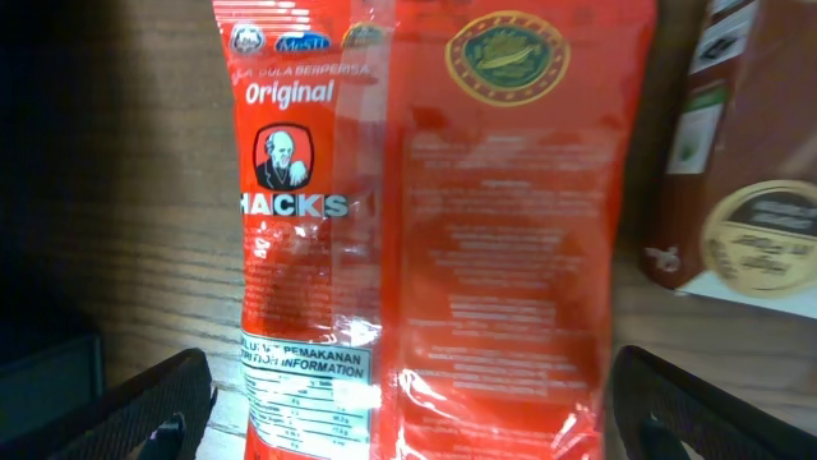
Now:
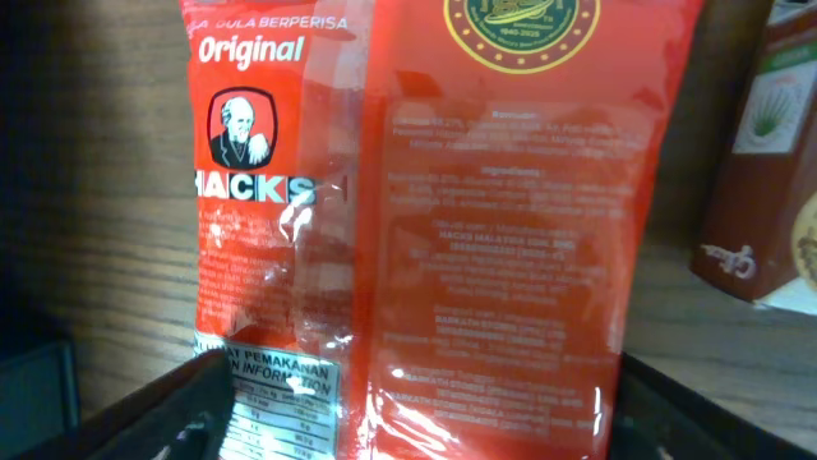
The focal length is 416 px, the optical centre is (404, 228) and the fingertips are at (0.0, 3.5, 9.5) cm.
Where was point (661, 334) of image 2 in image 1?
[617, 321]
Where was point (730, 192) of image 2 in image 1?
[665, 204]
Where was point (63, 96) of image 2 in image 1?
[105, 118]
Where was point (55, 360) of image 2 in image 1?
[86, 352]
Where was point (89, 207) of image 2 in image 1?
[125, 215]
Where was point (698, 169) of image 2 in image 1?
[643, 186]
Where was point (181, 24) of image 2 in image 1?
[223, 68]
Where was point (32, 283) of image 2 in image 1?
[67, 282]
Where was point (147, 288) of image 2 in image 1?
[173, 286]
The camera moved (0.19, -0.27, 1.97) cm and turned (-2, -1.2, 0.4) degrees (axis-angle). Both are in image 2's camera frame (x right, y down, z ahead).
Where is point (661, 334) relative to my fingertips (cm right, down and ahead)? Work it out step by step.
Same point in image 1: (617, 321)
Lens distortion: small
Corrected for the turn = (617, 321) rotated by (2, 1.2, -0.4) degrees = (627, 305)
Shift in x = 627 − 661 = -34 px
Pixels from centre = 627 − 404 = 223 px
Depth = (focal length × move right − pixels from centre × move ahead) / shift = (416 × 0.19 − 223 × 1.97) / (-34) = (79.04 − 439.31) / (-34) = -360.27 / (-34) = 10.6 cm
Right of the camera = (x − centre x) × depth / focal length = (661 − 404) × 10.6 / 416 = 6.5 cm
Down from the camera = (y − centre y) × depth / focal length = (334 − 228) × 10.6 / 416 = 2.7 cm
Offset = (right, down, depth) − fingertips = (6.5, 2.7, 10.6) − (0.0, 3.5, 9.5) = (6.5, -0.8, 1.1) cm
Between the fingers? no
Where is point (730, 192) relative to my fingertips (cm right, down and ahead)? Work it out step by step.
Same point in image 1: (665, 204)
Lens distortion: small
Corrected for the turn = (665, 204) rotated by (2, 1.2, -0.4) degrees = (678, 187)
Shift in x = 678 − 730 = -52 px
Pixels from centre = 678 − 404 = 274 px
Depth = (focal length × move right − pixels from centre × move ahead) / shift = (416 × 0.19 − 274 × 1.97) / (-52) = (79.04 − 539.78) / (-52) = -460.74 / (-52) = 8.9 cm
Right of the camera ≈ 7.1 cm
Down from the camera ≈ -0.8 cm
Offset = (right, down, depth) − fingertips = (7.1, -0.8, 8.9) − (0.0, 3.5, 9.5) = (7.1, -4.3, -0.6) cm
Between the fingers? no
